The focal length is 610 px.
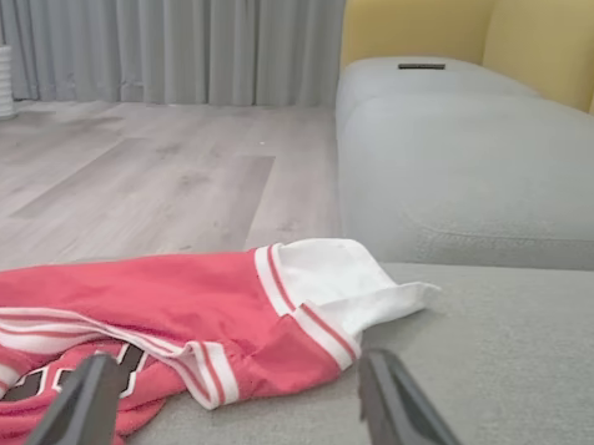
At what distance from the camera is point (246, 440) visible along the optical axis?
291 mm

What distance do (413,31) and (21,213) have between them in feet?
6.461

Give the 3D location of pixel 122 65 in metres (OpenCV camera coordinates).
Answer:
(-1.115, -0.999, 3.979)

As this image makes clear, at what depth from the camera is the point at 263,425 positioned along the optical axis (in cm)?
30.2

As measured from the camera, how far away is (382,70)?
230.9 cm

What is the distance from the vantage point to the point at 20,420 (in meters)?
0.266

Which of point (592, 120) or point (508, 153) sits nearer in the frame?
point (508, 153)

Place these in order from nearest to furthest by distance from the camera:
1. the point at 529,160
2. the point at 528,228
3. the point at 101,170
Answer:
the point at 528,228 → the point at 529,160 → the point at 101,170

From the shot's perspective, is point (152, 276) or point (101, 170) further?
point (101, 170)

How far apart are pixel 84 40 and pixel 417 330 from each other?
4005 millimetres

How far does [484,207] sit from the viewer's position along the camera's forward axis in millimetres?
789

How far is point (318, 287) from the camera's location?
398 mm

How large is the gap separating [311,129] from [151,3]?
1.408 m

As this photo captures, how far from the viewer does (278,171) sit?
2387 mm

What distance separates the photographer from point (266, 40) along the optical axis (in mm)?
3918

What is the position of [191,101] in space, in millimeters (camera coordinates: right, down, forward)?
(-684, -772, 4028)

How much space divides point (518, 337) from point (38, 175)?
2.171 m

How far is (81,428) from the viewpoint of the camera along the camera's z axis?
80mm

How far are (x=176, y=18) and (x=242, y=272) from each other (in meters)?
3.765

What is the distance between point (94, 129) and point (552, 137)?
2541 millimetres

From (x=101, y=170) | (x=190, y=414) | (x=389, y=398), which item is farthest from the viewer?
(x=101, y=170)

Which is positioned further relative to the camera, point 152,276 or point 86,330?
point 152,276

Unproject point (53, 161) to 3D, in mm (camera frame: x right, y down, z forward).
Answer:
(-988, -251, 2445)
